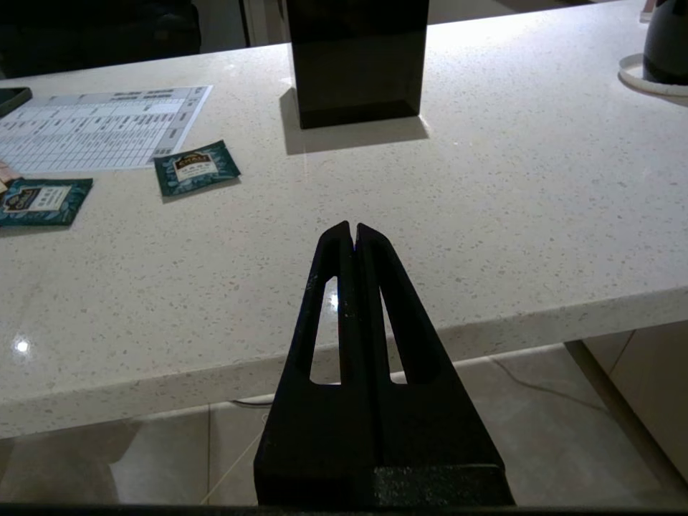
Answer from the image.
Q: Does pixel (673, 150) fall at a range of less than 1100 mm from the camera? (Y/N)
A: Y
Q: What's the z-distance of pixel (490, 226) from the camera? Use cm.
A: approx. 37.8 cm
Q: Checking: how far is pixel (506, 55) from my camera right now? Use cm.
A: approx. 65.4 cm
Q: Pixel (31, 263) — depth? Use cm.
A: approx. 36.8 cm
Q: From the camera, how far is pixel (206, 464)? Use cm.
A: approx. 110.4 cm
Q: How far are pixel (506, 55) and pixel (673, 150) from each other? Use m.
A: approx. 0.279 m
